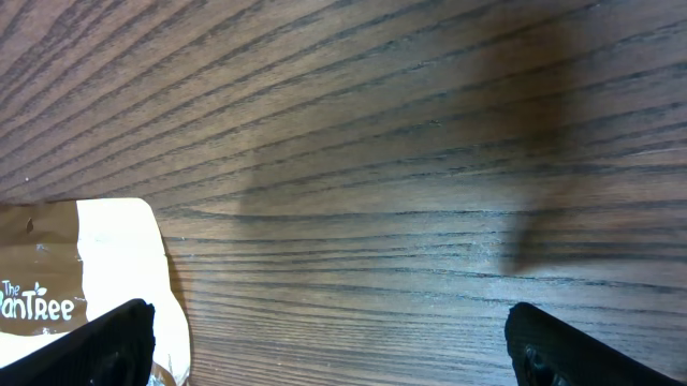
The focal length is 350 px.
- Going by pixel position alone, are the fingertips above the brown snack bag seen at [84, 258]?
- No
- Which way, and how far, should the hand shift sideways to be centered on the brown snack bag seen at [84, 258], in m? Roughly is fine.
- 0.12m left
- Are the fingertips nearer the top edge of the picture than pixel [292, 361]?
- Yes
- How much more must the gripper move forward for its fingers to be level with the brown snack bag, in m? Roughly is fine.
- Around 0.06m
